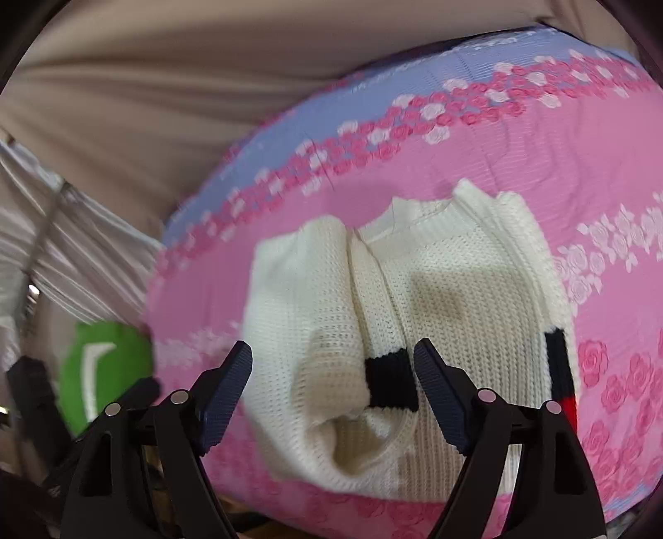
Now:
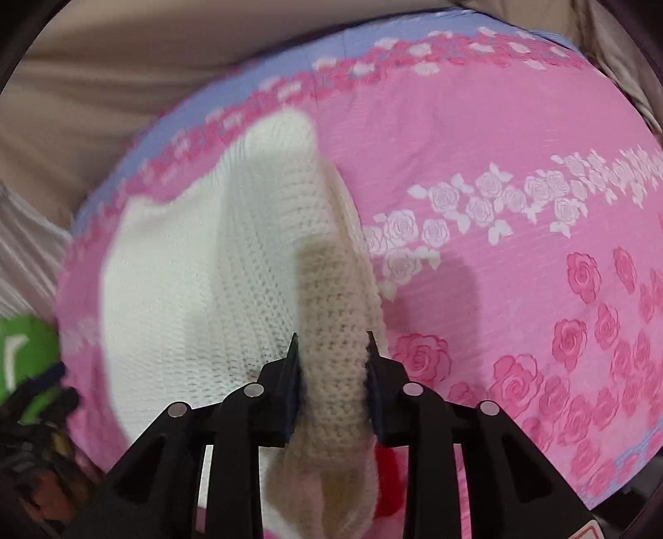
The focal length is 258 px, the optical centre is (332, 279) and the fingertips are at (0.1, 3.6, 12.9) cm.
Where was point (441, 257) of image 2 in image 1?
[602, 282]
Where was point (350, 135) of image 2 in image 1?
[518, 169]
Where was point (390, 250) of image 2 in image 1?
[572, 277]
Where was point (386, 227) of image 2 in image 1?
[569, 258]
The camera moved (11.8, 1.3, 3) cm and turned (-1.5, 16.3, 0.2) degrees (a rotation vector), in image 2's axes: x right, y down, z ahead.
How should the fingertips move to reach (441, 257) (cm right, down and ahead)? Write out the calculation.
Same point in image 1: (602, 282)
Lens distortion: too large to triangulate
Estimated depth ≈ 15.9 cm
Right of the camera ≈ 7.2 cm
Down from the camera ≈ -1.4 cm
From the fingertips = (right, down, depth) - fingertips = (7.2, -1.4, 15.9) - (0.1, 3.6, 12.9) = (7.1, -5.0, 3.0) cm
Between the fingers? no
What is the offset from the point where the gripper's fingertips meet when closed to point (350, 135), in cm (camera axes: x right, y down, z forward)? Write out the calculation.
Same point in image 1: (518, 169)
Lens distortion: too large to triangulate
Estimated depth ≈ 21.8 cm
Right of the camera ≈ 1.7 cm
Down from the camera ≈ -13.8 cm
From the fingertips = (right, down, depth) - fingertips = (1.7, -13.8, 21.8) - (0.1, 3.6, 12.9) = (1.6, -17.4, 8.9) cm
Between the fingers? no
